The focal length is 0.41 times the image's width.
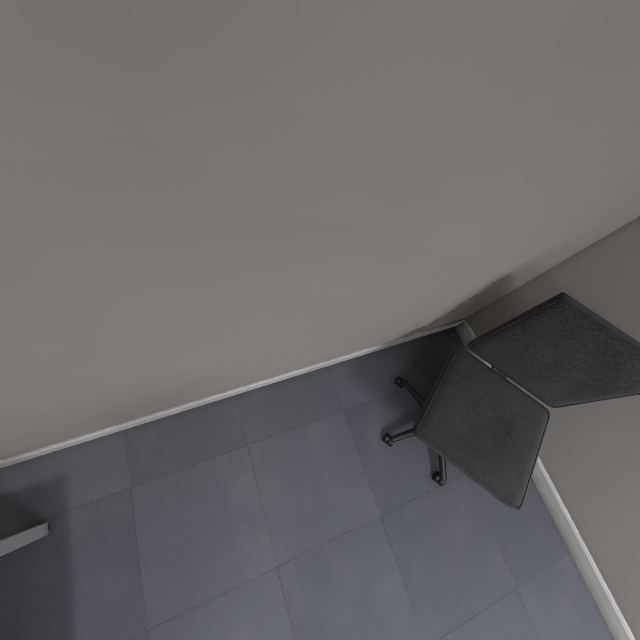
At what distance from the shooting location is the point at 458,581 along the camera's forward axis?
1303 mm

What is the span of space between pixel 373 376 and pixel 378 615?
1009mm

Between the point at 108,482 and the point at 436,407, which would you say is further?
the point at 108,482

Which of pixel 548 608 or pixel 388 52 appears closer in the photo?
pixel 388 52

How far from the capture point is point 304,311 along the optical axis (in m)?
0.70

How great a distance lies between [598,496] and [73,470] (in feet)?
7.42

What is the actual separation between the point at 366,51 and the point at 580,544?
2.10m

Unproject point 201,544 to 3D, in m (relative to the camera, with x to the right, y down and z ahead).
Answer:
(-0.494, 0.937, 1.196)

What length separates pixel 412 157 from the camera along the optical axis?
343mm

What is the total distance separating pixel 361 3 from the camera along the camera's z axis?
194 millimetres

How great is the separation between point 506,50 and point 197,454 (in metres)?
1.54

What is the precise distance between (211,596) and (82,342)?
4.097ft

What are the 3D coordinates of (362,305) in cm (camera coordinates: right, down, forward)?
(12.1, -4.1, 81.6)

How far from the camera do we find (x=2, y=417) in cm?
68.9

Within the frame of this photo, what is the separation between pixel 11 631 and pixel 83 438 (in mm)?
649

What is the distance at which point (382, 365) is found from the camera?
5.325ft

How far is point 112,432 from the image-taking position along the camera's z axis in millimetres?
1267

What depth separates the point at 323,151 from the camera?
29.3 cm

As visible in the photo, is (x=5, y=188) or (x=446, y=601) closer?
(x=5, y=188)

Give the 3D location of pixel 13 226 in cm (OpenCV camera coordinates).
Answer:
(-27.6, -8.4, 25.8)

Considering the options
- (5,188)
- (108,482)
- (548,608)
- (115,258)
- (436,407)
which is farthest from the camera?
(548,608)

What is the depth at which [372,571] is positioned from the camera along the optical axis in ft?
4.14

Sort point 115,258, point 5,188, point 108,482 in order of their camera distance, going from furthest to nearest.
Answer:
1. point 108,482
2. point 115,258
3. point 5,188
